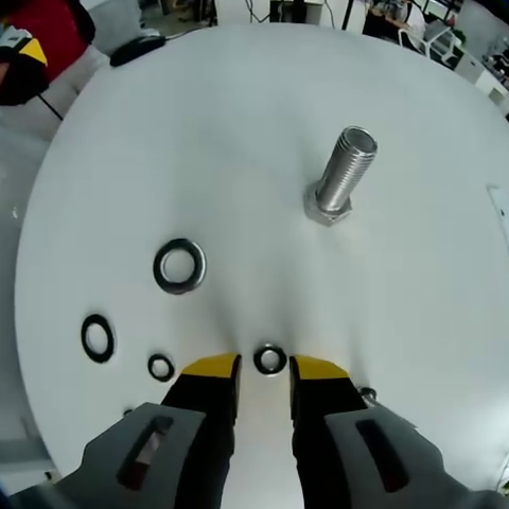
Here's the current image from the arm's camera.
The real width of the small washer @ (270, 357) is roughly 0.018 m.
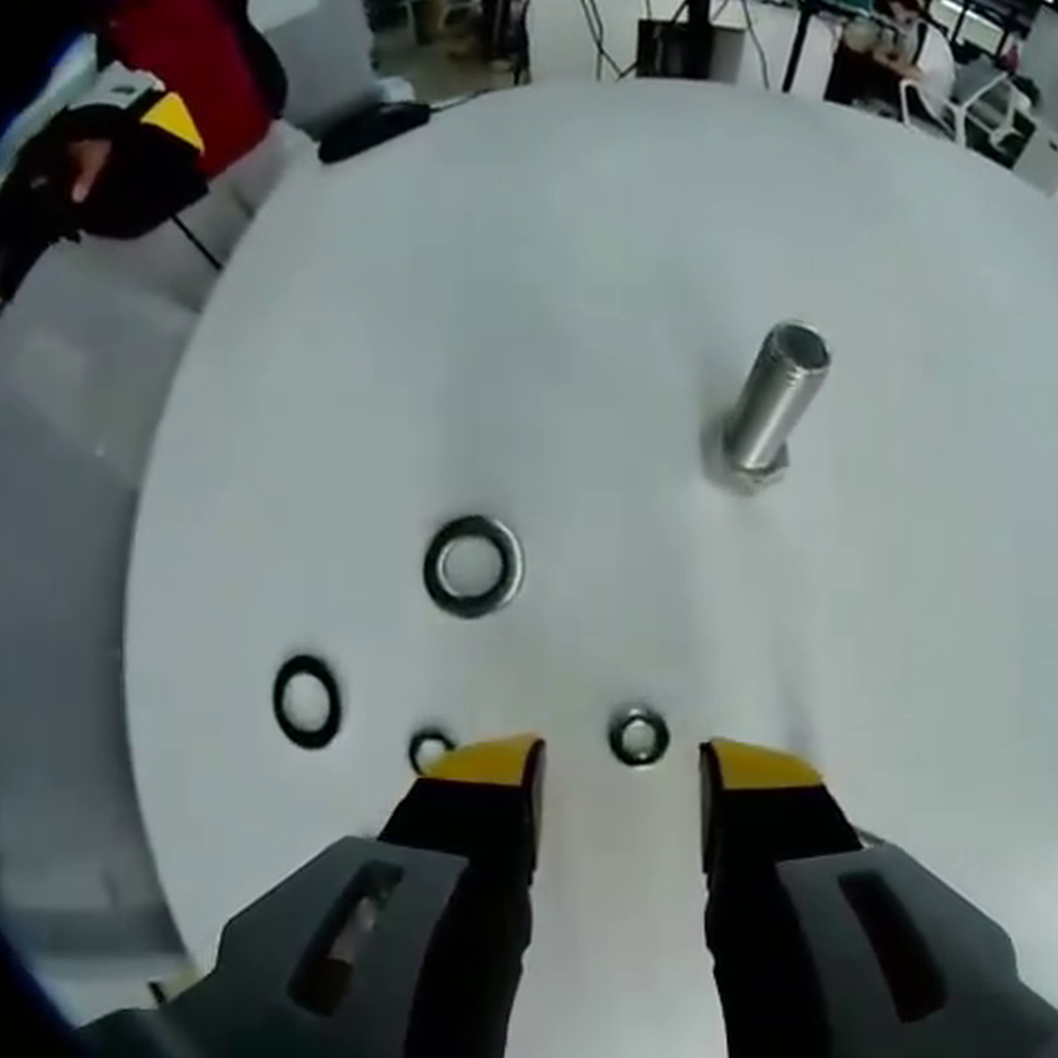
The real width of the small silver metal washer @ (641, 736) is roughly 0.020 m.
